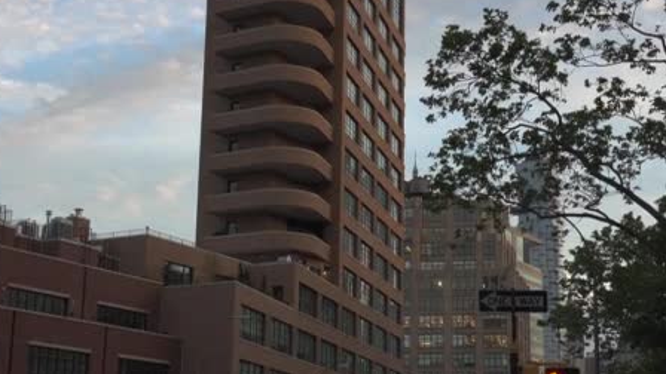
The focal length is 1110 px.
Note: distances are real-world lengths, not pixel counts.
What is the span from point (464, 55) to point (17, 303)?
48313mm

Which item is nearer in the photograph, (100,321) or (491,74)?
(491,74)

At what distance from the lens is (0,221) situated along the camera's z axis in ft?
237

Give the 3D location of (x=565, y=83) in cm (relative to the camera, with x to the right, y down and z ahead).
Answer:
(499, -221, 2389)

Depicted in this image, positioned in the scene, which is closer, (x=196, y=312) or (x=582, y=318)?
(x=582, y=318)

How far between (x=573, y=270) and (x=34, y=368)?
32.0 metres

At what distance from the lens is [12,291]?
66101mm

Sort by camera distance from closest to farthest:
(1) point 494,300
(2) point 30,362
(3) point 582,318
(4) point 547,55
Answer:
(1) point 494,300
(4) point 547,55
(3) point 582,318
(2) point 30,362

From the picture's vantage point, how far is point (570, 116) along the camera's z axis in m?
24.1

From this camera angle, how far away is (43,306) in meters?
68.2

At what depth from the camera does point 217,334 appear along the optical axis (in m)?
75.3

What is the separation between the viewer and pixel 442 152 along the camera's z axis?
2447cm

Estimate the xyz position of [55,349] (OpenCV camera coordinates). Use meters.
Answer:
(-15.98, 9.38, 63.97)

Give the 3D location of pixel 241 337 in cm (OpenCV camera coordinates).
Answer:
(-629, 1038, 7638)

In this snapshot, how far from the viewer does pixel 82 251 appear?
2958 inches

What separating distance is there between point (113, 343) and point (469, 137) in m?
48.6

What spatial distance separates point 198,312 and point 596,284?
40.8 meters

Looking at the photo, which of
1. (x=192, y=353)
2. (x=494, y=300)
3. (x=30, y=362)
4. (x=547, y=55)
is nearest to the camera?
(x=494, y=300)

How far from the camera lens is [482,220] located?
24.6 metres

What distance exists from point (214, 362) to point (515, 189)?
52792mm

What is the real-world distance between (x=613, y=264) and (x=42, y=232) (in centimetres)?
4861

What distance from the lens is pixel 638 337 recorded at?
34276 mm

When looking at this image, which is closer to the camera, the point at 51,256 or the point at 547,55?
the point at 547,55
